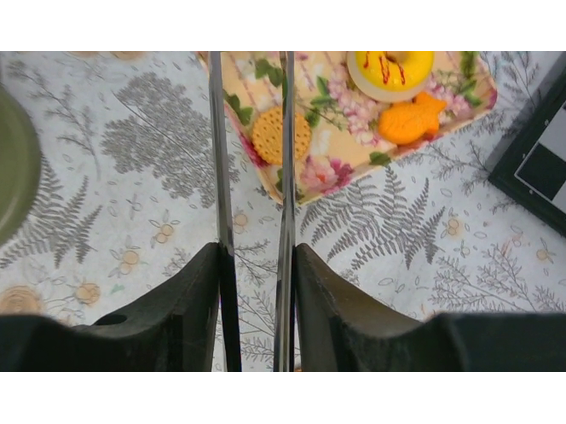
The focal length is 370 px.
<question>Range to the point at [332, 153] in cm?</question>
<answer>31.1</answer>
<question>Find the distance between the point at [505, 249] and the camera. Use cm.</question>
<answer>32.0</answer>
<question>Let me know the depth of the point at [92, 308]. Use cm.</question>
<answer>28.6</answer>
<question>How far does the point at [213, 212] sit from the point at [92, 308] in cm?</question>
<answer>12.3</answer>
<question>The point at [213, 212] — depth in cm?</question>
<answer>30.1</answer>
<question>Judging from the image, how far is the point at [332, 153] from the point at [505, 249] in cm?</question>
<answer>16.6</answer>
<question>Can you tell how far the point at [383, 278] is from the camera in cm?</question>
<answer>30.8</answer>
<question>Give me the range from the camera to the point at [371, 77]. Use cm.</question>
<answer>29.2</answer>
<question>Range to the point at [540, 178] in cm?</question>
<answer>30.7</answer>
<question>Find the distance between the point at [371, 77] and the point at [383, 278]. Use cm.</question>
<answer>16.1</answer>
